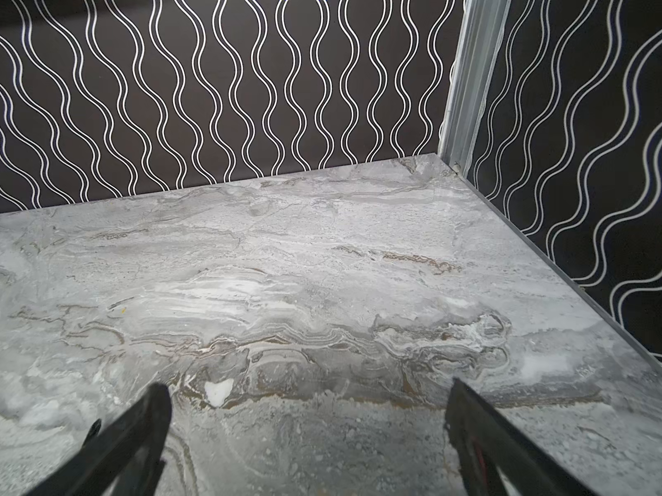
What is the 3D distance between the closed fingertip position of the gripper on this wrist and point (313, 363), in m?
0.121

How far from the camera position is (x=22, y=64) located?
13.17 inches

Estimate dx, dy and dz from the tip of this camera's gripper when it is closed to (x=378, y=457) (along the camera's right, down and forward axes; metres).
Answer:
(0.035, 0.068, 0.074)

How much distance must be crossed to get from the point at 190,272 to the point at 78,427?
0.460ft

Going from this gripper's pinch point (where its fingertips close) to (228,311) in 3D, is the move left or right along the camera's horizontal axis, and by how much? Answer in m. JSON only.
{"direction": "left", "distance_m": 0.086}

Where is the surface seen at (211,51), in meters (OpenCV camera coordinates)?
(-0.163, -0.251, 0.360)

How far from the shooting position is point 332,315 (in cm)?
24.1

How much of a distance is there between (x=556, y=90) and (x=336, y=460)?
385 mm

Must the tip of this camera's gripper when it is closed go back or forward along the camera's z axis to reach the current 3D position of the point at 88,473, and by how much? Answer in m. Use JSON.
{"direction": "back", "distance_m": 0.038}

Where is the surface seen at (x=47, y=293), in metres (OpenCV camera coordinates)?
(-0.299, 0.045, 0.273)

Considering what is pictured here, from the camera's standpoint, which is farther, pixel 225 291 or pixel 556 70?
pixel 556 70

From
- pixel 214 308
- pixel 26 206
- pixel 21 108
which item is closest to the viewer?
pixel 214 308

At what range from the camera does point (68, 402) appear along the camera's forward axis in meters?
0.194

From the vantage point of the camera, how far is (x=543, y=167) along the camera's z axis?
1.104 feet

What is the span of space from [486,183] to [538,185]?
9.8 cm

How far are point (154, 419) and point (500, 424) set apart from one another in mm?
97

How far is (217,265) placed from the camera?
0.958 feet

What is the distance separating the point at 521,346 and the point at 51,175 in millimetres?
651

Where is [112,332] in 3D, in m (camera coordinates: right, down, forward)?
(-0.194, 0.071, 0.235)

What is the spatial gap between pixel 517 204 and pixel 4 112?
0.728 meters

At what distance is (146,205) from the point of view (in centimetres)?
39.0

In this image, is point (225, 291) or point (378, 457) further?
point (225, 291)

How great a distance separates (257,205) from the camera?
374 mm

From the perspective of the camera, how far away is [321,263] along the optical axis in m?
0.288

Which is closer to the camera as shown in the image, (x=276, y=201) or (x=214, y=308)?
(x=214, y=308)

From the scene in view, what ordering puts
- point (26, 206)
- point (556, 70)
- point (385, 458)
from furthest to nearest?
point (26, 206), point (556, 70), point (385, 458)

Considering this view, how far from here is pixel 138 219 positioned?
36.2 centimetres
